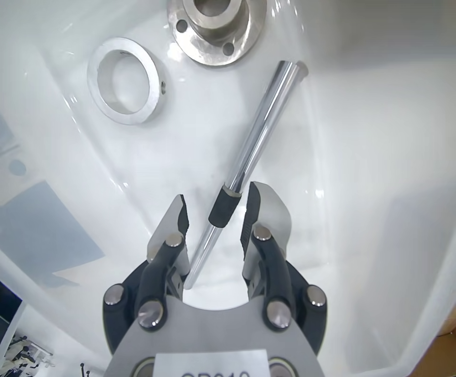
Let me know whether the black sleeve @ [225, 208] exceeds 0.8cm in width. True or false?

True

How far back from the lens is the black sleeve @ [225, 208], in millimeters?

Looks like 151mm.

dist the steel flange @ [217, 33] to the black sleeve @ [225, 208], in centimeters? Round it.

Roughly 13cm in a straight line.

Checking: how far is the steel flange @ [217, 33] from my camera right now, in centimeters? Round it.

About 10cm from the camera.

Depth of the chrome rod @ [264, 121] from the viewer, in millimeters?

124mm.

